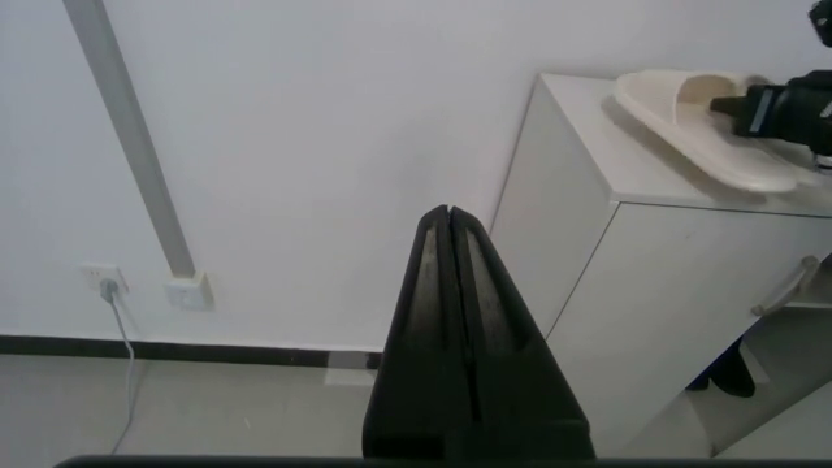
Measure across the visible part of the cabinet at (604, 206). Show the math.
Actual size ≈ 32.2 cm
Opposite edges: (525, 122), (731, 341)
Size in pixels = √((731 − 525)² + (341 − 122)²) = 301 px
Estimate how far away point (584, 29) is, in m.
0.47
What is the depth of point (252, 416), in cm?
80.5
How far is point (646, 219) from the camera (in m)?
0.32
